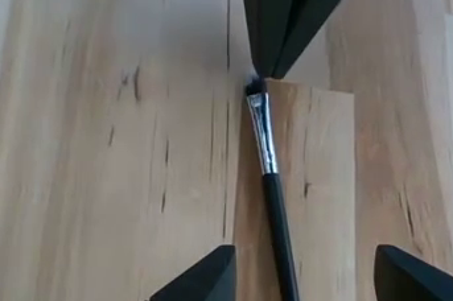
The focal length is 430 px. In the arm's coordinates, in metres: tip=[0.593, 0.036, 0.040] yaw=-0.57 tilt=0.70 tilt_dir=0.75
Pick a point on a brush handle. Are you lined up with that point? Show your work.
Brush handle: at (274, 198)
Where the gripper would land if lowered straight down: (281, 274)
Gap right in the picture ≈ -0.004 m
Gap up in the picture ≈ 0.025 m
Picture right, in the arm's axes = (cos(yaw), sin(yaw)) = (cos(-0.57), sin(-0.57)) = (0.842, -0.540)
Picture up, in the arm's axes = (-sin(yaw), cos(yaw)) = (0.540, 0.842)
Move = gap right · picture right + gap up · picture up = -0.004 · (0.842, -0.540) + 0.025 · (0.540, 0.842) = (0.010, 0.023) m
New position = tip + move = (0.593, 0.036) + (0.010, 0.023) = (0.603, 0.059) m
Distance to move = √(0.010² + 0.023²) = 0.025 m
Lined up (within 0.02 m)? 0.025 ≥ 0.02, so no
